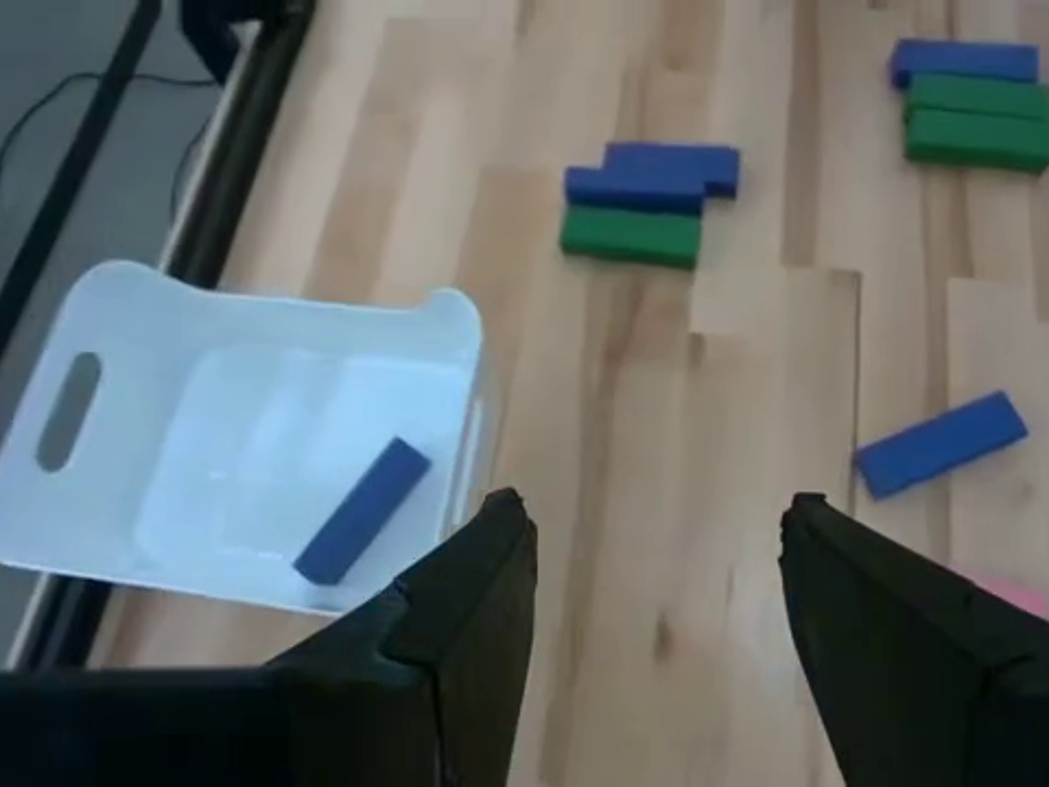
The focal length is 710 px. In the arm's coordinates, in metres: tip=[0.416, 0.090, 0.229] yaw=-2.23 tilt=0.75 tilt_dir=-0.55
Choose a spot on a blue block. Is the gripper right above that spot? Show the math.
Blue block: pixel (363, 510)
Spot straight below the gripper: (671, 635)
Gap right in the picture: about -0.141 m
Gap up in the picture: about 0.054 m
Picture right, in the arm's axes = (cos(yaw), sin(yaw)) = (cos(-2.23), sin(-2.23)) = (-0.612, -0.790)
Picture up, in the arm's axes = (-sin(yaw), cos(yaw)) = (0.790, -0.612)
Move = gap right * picture right + gap up * picture up = -0.141 * (-0.612, -0.790) + 0.054 * (0.790, -0.612) = (0.129, 0.078) m
Target = tip + move = (0.416, 0.090) + (0.129, 0.078) = (0.545, 0.168) m
Length of the move = sqrt(0.129^2 + 0.078^2) = 0.151 m
Lined up (within 0.02 m)? 0.151 >= 0.02, so no
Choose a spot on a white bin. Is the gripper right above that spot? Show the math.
White bin: pixel (219, 447)
Spot straight below the gripper: (671, 635)
Gap right in the picture: about -0.232 m
Gap up in the picture: about 0.094 m
Picture right, in the arm's axes = (cos(yaw), sin(yaw)) = (cos(-2.23), sin(-2.23)) = (-0.612, -0.790)
Picture up, in the arm's axes = (-sin(yaw), cos(yaw)) = (0.790, -0.612)
Move = gap right * picture right + gap up * picture up = -0.232 * (-0.612, -0.790) + 0.094 * (0.790, -0.612) = (0.216, 0.126) m
Target = tip + move = (0.416, 0.090) + (0.216, 0.126) = (0.632, 0.216) m
Length of the move = sqrt(0.216^2 + 0.126^2) = 0.250 m
Lined up (within 0.02 m)? 0.250 >= 0.02, so no
